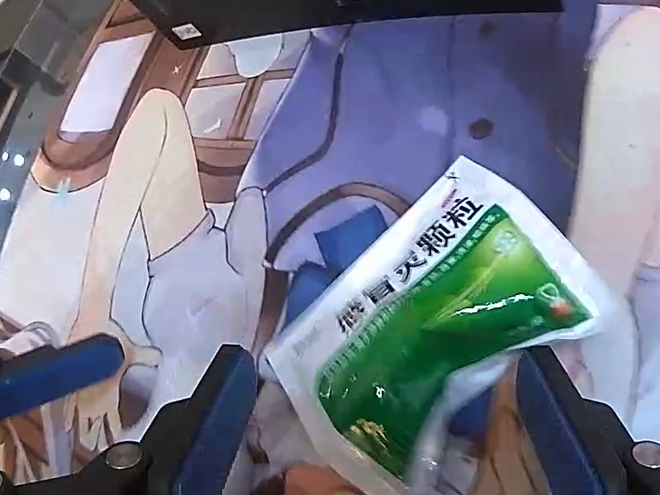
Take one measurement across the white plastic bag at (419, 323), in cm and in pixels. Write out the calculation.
Real size ≈ 5.5 cm
Endpoints: (356, 261), (486, 388)
Apparent size = √((486 − 356)² + (388 − 261)²) = 182 px
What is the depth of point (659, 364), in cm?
12.2
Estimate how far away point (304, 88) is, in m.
0.195
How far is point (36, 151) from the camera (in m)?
0.271
